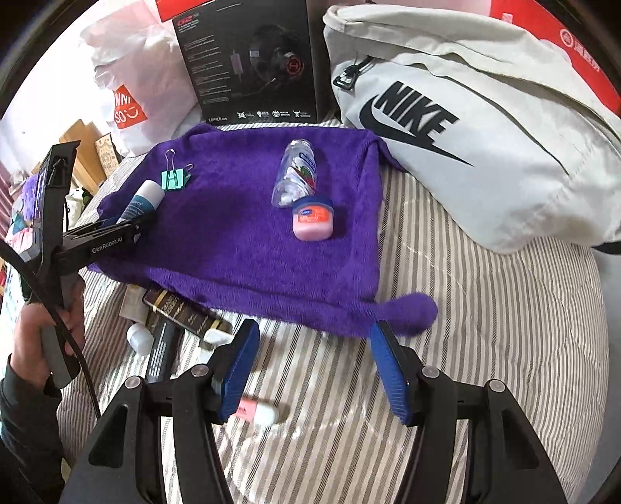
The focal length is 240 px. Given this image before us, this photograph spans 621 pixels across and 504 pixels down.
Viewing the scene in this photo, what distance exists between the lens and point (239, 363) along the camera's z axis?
8.2 cm

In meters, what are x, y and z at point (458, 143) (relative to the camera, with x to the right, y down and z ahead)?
(0.115, -0.097, 0.150)

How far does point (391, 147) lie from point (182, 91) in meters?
0.353

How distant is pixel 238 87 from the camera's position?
10.87 inches

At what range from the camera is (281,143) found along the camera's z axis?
257 mm

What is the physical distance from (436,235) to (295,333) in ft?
0.500

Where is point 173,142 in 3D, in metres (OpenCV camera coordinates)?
(-0.210, -0.180, 0.274)

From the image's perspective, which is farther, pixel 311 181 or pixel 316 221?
pixel 311 181

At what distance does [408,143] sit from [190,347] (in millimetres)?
268

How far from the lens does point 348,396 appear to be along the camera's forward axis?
0.144 metres

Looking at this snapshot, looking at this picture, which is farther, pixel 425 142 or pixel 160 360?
pixel 425 142

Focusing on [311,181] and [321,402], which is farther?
[311,181]

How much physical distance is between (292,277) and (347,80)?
24.6cm

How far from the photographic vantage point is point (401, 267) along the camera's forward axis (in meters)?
0.190

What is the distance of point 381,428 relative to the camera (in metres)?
0.129

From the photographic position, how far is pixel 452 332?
0.158 metres

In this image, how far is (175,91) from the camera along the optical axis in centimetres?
26.8
